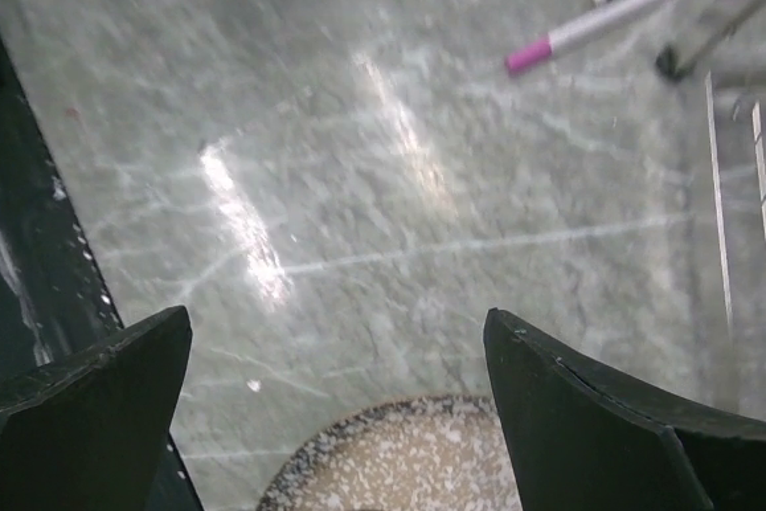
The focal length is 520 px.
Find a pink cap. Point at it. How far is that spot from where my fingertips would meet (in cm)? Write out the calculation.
Where the fingertips would meet: at (333, 321), depth ≈ 14.9 cm
Pink cap: at (525, 57), depth ≈ 35.7 cm
Ahead = object depth - fingertip depth = 35.7 - 14.9 = 20.8 cm
Right of the fingertips ≈ 12.5 cm
Down from the fingertips ≈ -15.6 cm
Straight-line distance = √(ahead² + right² + down²) = √(20.8² + 12.5² + (-15.6)²) = 28.8 cm
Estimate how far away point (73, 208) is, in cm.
41.1
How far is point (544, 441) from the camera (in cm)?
10.3
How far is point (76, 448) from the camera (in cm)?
9.2
